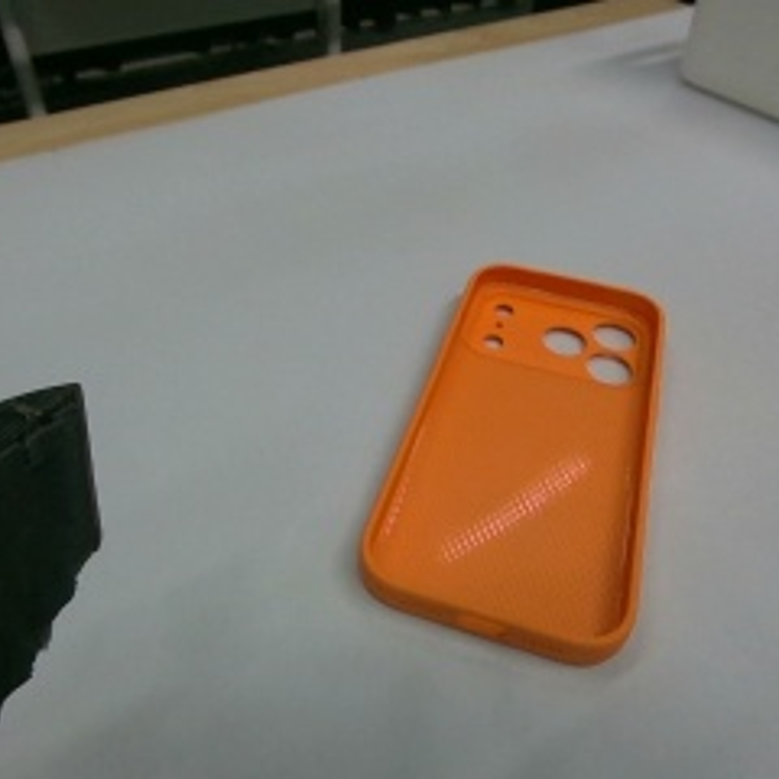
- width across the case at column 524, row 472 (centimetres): 7.6
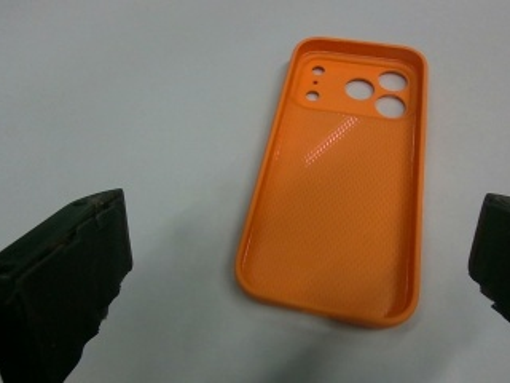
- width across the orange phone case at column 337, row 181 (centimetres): 7.7
